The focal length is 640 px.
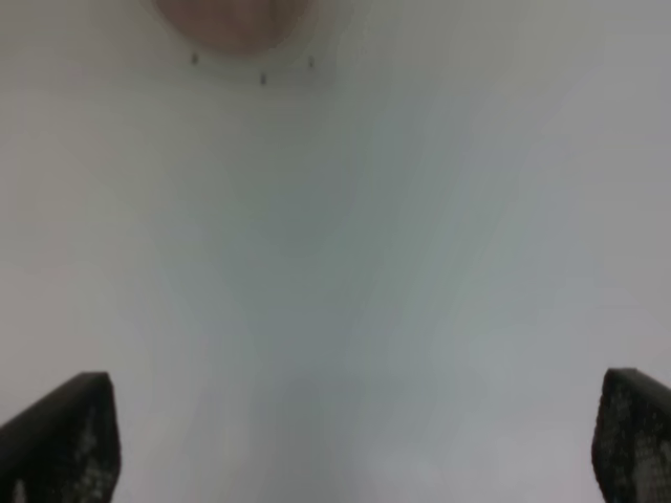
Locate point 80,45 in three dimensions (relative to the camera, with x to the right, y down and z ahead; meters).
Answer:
(-0.106, -0.085, 0.266)

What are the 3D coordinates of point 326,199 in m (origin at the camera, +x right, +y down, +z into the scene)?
(-0.005, -0.023, 0.273)

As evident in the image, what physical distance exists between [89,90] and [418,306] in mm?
166

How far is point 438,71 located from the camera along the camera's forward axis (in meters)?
0.269

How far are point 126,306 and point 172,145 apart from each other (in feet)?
0.236

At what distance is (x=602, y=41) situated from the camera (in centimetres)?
27.0

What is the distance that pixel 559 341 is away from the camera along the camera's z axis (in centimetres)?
28.1

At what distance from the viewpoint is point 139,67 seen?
26.7 centimetres

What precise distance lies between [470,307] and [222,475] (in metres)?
0.132

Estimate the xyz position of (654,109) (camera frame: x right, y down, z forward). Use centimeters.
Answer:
(13.4, -6.0, 27.2)

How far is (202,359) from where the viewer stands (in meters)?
0.279

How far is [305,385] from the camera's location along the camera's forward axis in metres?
0.281

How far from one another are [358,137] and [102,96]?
0.354 ft

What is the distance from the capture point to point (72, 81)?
0.267 m

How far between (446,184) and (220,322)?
114 mm

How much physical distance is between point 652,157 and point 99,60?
9.29 inches

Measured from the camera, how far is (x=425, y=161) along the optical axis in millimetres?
273

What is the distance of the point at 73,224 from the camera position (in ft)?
0.894
